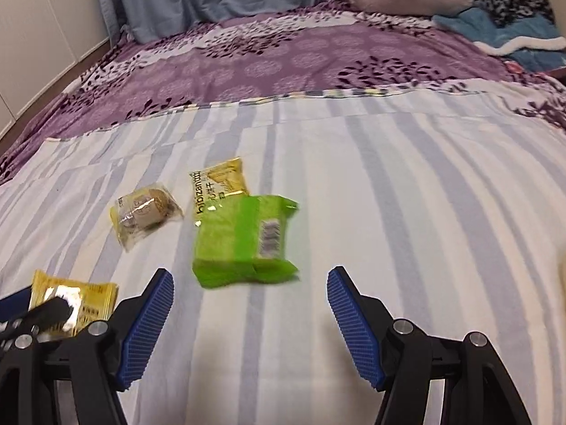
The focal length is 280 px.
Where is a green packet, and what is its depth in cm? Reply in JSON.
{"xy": [242, 241], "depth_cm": 17.7}
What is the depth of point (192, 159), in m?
0.32
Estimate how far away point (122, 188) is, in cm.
30.9
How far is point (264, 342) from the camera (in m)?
0.15
